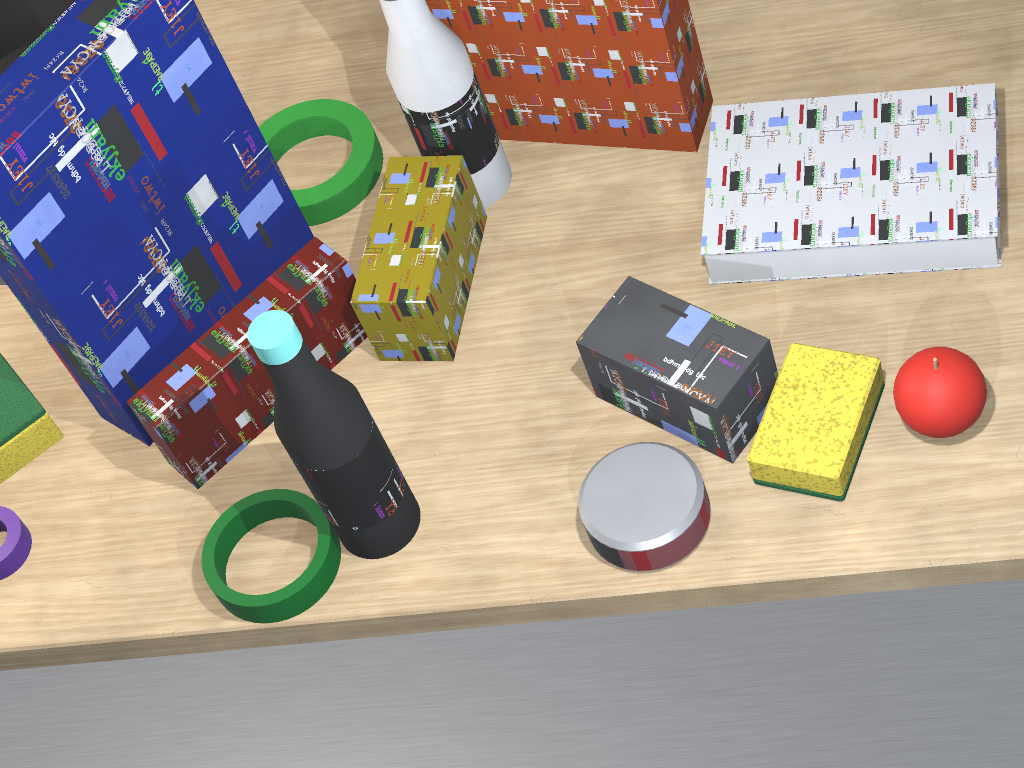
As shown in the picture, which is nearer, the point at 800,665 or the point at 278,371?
the point at 278,371

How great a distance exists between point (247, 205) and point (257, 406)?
148mm

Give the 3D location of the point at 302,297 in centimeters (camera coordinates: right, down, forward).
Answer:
(-14.9, -6.2, 153.2)

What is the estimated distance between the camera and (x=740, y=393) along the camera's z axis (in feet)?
4.685

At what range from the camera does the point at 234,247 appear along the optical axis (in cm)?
158.0

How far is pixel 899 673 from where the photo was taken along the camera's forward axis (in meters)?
2.192

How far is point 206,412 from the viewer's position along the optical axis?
152.4 cm

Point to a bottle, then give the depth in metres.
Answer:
(335,443), 1.379 metres

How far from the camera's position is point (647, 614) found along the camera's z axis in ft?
7.556

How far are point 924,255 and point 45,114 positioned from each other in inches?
23.84

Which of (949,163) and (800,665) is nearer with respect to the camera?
(949,163)

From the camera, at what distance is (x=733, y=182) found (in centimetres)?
155.7

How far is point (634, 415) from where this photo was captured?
1505mm

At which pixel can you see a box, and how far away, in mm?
(230, 377), 1523 mm

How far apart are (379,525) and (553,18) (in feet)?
1.274

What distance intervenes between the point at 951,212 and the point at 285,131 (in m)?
0.544

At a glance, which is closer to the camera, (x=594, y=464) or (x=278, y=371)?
(x=278, y=371)

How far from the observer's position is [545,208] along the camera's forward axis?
163.5 cm

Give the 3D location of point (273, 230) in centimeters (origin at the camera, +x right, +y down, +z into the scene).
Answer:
(-17.8, -11.5, 160.7)
